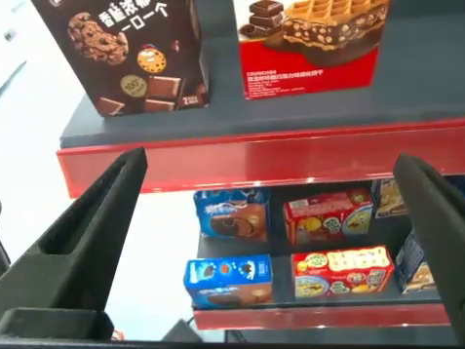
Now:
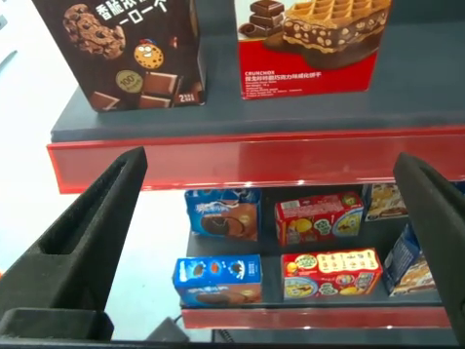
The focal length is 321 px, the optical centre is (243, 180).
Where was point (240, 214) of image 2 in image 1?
[249, 215]
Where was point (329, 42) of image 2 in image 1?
[329, 39]
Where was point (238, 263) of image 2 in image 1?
[248, 264]
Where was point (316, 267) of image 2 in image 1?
[326, 266]
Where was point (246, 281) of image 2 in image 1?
[256, 281]
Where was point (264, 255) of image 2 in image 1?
[274, 255]
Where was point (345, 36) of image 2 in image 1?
[345, 33]
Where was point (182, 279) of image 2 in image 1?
[193, 280]
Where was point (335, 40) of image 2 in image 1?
[336, 37]
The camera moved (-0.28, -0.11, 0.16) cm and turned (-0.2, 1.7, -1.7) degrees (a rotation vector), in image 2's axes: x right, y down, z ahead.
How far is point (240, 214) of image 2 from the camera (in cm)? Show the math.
Same point in image 1: (249, 215)
Lens distortion: small
With the camera's turn undone = (249, 215) rotated by (0.2, -1.7, 1.7) degrees = (238, 214)
Shift in x = 238 - 240 = -2 px, too small to triangulate
Depth by eye ≈ 55.3 cm
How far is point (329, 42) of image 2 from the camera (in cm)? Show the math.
Same point in image 1: (329, 39)
Lens distortion: small
With the camera's turn undone = (329, 39) rotated by (0.2, -1.7, 1.7) degrees = (323, 41)
Shift in x = 323 - 329 = -6 px, too small to triangulate
Depth by eye ≈ 20.7 cm
